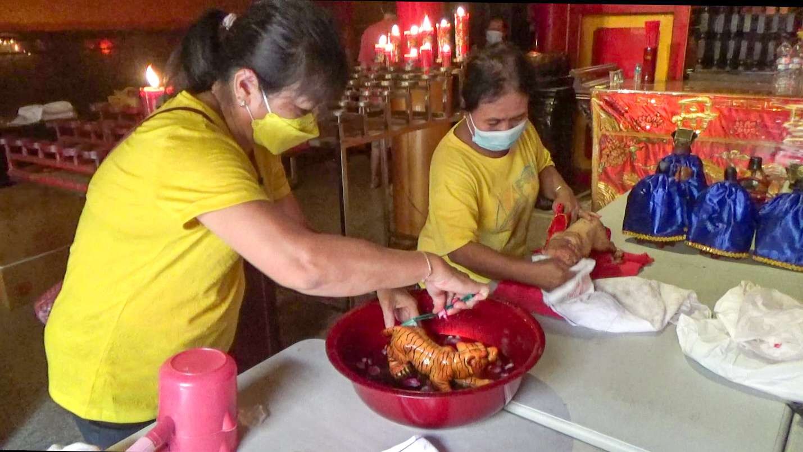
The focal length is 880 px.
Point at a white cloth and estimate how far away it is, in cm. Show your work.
Position in the image: (619, 301)
Edge pixels: (544, 293), (709, 311)
Apparent size = sqrt((709 - 544)**2 + (311 - 293)**2) = 166 px
Actual size ~ 31.5 cm
Distance = focal length * actual size / apparent size = 880 * 31.5 / 166 = 167.0 cm
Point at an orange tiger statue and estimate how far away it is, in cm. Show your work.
Position in the image: (437, 358)
Edge pixels: (385, 347), (484, 369)
Apparent size = sqrt((484 - 385)**2 + (369 - 347)**2) = 101 px
Actual size ~ 16.3 cm
Distance = focal length * actual size / apparent size = 880 * 16.3 / 101 = 142.0 cm
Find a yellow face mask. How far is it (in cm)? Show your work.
Position in the image: (282, 130)
Edge pixels: (251, 127), (319, 132)
Apparent size = sqrt((319 - 251)**2 + (132 - 127)**2) = 68 px
Actual size ~ 11.5 cm
Distance = focal length * actual size / apparent size = 880 * 11.5 / 68 = 148.8 cm
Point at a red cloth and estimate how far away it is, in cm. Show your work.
Position in the image: (599, 272)
Edge pixels: (493, 297), (647, 254)
Apparent size = sqrt((647 - 493)**2 + (297 - 254)**2) = 160 px
Actual size ~ 33.6 cm
Distance = focal length * actual size / apparent size = 880 * 33.6 / 160 = 184.8 cm
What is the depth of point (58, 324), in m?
1.521
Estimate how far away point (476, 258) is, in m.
1.797
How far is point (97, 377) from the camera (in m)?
1.468
